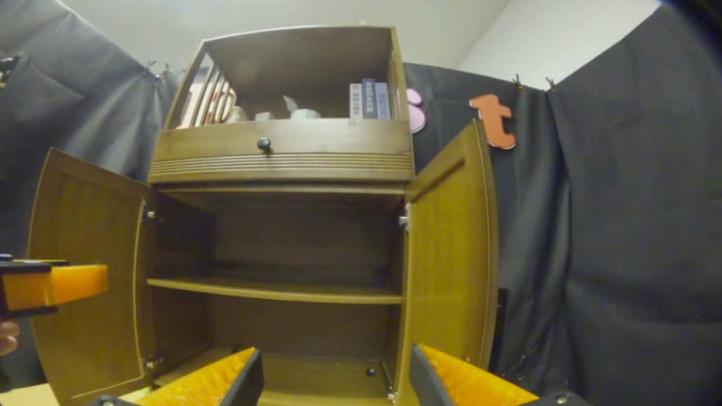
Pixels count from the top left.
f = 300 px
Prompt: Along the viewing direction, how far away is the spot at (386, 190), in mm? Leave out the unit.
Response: 508

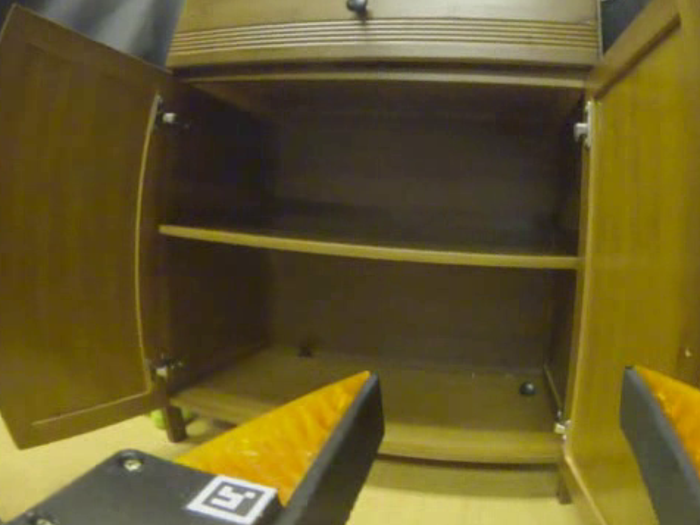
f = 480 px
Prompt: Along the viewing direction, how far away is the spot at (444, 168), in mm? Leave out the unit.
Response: 691

